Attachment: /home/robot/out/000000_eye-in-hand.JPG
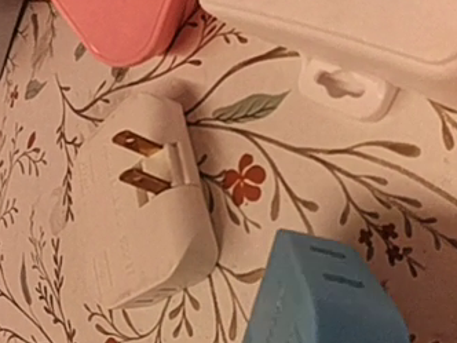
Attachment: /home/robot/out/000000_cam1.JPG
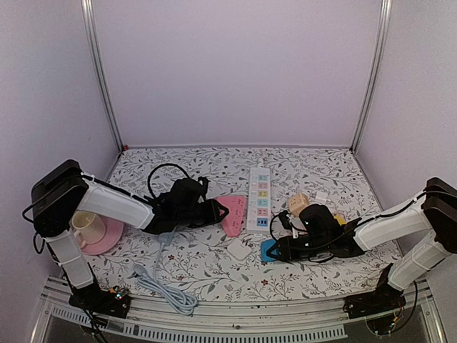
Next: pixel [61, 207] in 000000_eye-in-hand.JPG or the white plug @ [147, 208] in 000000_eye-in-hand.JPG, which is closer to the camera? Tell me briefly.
It looks like the white plug @ [147, 208] in 000000_eye-in-hand.JPG is nearer.

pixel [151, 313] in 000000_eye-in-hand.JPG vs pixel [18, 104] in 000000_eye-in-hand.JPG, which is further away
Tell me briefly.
Pixel [18, 104] in 000000_eye-in-hand.JPG.

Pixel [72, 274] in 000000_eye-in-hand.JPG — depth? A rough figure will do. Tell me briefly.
Roughly 20 cm.

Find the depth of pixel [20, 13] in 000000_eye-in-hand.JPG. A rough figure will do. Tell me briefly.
Estimated at 31 cm.

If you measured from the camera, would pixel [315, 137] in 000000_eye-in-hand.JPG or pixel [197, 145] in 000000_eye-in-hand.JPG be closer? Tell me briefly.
Pixel [315, 137] in 000000_eye-in-hand.JPG is closer.

